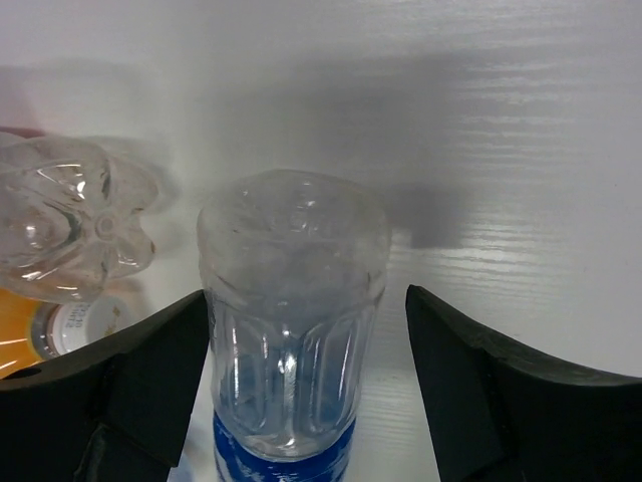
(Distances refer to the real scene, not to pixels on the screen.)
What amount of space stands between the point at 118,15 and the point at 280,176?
8.4cm

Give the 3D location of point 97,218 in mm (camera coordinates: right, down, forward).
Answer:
(-79, -9, 137)

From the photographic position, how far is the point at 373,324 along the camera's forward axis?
18.6 cm

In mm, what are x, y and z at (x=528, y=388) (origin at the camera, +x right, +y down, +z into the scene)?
(32, 22, 61)

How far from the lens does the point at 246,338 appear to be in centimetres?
15.1

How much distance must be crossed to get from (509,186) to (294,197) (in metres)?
0.082

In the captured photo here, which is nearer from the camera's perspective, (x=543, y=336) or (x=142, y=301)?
(x=543, y=336)

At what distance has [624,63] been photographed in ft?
0.398

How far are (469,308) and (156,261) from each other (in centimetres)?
15.1

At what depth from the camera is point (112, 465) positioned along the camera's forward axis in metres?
0.079

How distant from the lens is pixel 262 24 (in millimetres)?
138

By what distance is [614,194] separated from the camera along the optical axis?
13.9 cm

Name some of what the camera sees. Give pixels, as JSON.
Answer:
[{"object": "dark-labelled bottle", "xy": [292, 302]}]

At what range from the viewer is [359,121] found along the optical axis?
0.146m

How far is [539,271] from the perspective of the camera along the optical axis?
0.158 meters

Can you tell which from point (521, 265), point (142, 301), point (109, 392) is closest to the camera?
point (109, 392)

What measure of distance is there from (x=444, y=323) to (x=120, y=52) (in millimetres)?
154

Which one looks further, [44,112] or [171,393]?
[44,112]
